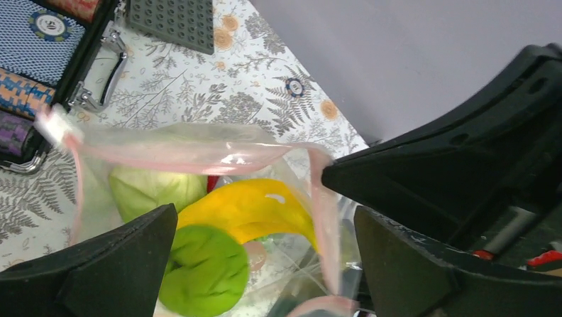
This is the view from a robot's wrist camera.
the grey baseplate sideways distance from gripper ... 14 cm left
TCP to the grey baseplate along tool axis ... 38 cm
